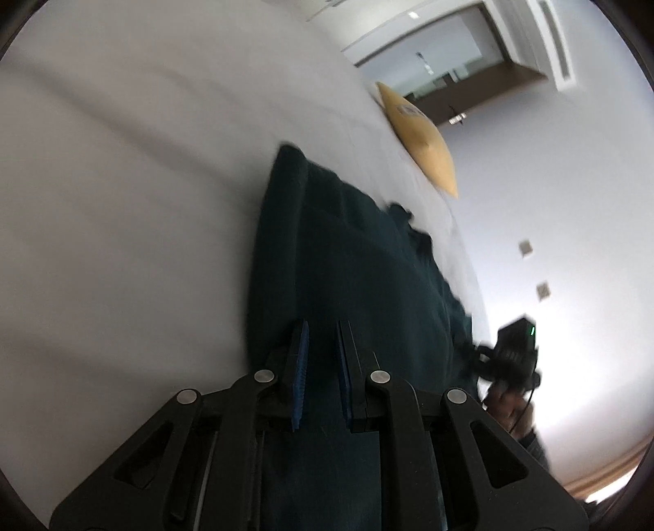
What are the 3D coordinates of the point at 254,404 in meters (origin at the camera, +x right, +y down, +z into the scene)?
(-0.018, 0.038, 0.062)

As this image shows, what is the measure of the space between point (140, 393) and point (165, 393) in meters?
0.013

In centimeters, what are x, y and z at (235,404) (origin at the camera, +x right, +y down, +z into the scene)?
(-2.3, 3.8, 6.2)

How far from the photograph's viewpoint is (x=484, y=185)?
1.988 meters

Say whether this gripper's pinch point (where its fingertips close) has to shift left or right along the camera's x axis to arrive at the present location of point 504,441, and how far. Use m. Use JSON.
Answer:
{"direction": "right", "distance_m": 0.052}

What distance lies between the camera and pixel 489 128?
199.4cm

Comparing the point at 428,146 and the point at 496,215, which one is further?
the point at 496,215

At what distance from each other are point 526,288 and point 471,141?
1.641 meters

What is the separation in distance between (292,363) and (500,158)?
2.804 metres

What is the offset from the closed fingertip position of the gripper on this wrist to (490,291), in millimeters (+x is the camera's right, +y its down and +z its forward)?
(1380, 145, 1590)

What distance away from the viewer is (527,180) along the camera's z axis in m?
1.669

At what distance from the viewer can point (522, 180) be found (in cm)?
170.7

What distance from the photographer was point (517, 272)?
1603 mm

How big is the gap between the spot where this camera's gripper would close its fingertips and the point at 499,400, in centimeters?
30.7

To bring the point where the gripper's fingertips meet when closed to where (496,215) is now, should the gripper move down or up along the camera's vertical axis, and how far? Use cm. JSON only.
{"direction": "up", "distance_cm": 52.1}

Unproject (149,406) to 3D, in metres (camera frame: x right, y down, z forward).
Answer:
(-0.077, 0.063, 0.086)

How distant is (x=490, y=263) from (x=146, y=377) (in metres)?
2.272

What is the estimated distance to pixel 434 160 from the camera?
711 millimetres

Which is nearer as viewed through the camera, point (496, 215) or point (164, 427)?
point (164, 427)

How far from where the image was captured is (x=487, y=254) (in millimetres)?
1827

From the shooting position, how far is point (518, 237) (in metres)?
1.666

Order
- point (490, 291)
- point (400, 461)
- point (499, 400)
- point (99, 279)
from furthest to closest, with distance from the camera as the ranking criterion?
point (490, 291) > point (499, 400) > point (99, 279) > point (400, 461)

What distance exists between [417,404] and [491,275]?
218.8cm

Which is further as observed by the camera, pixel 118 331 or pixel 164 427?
pixel 118 331

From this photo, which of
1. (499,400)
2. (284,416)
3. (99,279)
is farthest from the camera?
(499,400)

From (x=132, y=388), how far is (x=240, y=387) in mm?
65

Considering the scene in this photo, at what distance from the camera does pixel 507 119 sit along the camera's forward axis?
183.8 centimetres
